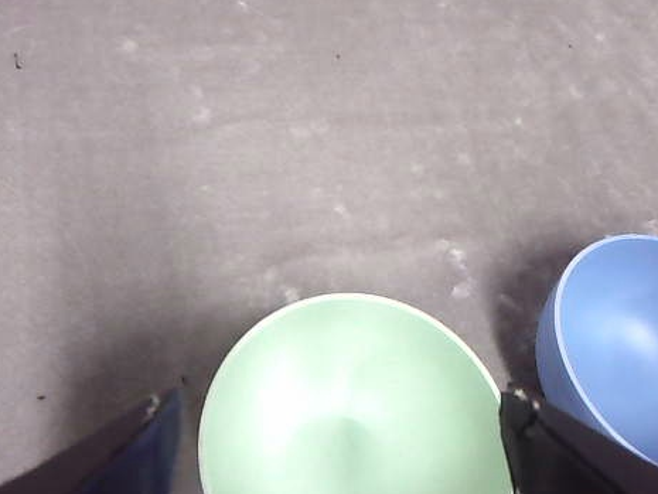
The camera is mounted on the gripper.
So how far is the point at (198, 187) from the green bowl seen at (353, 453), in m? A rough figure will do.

Estimated: 0.21 meters.

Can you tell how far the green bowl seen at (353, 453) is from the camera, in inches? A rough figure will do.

Depth: 14 inches.

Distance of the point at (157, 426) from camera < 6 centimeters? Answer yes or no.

No

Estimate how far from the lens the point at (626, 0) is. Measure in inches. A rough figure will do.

Somewhere near 26 inches.

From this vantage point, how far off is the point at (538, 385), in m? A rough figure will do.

Depth: 0.41 meters.

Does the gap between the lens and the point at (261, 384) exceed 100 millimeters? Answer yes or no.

Yes

